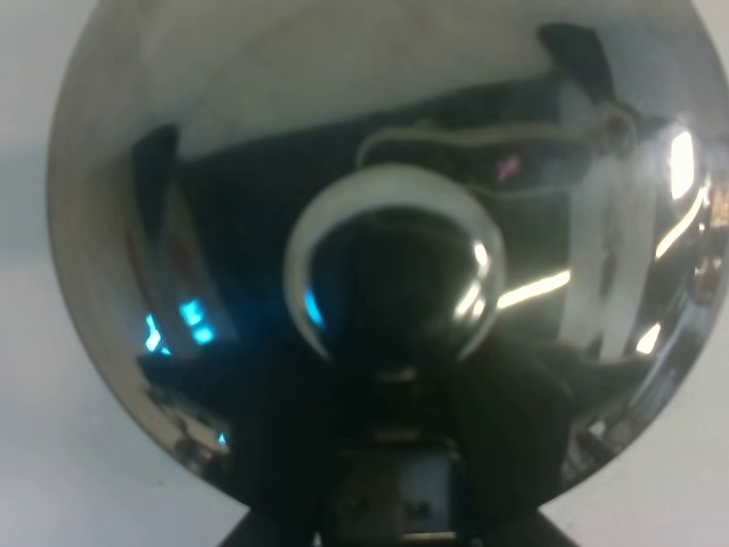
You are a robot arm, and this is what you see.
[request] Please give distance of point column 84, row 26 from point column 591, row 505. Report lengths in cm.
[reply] That's roughly 20.9 centimeters.
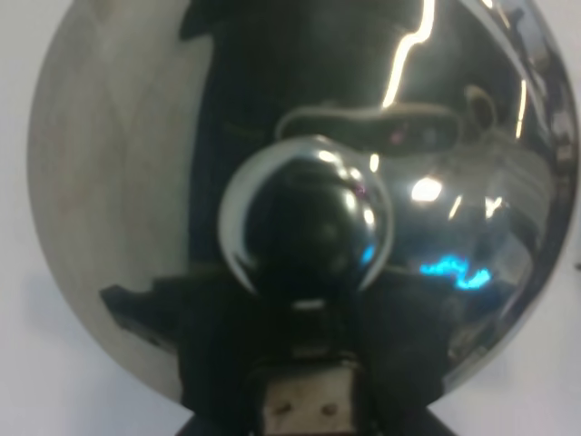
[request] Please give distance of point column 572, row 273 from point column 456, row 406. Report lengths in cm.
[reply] That's roughly 7.2 centimeters.
